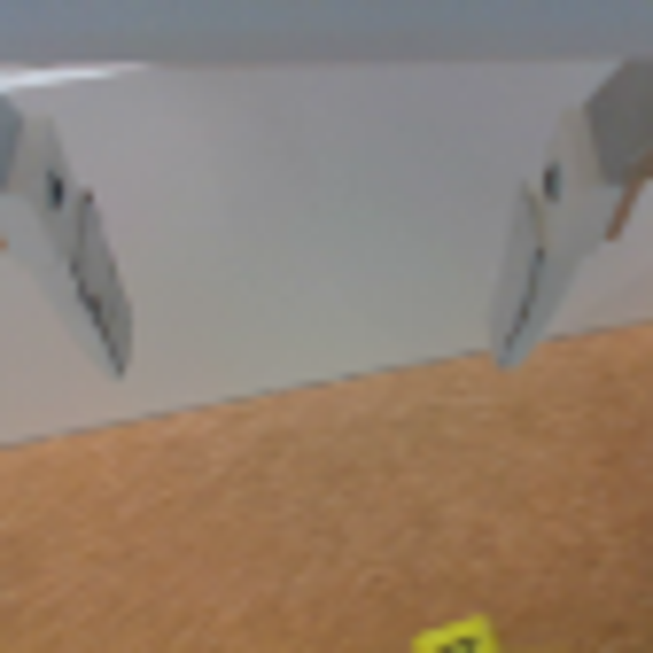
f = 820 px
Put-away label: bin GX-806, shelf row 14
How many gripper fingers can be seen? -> Two
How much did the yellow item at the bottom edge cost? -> I can't tell its price from the photo.
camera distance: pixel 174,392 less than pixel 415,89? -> No.
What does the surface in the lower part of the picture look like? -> Brown, slightly mottled surface
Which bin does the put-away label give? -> GX-806
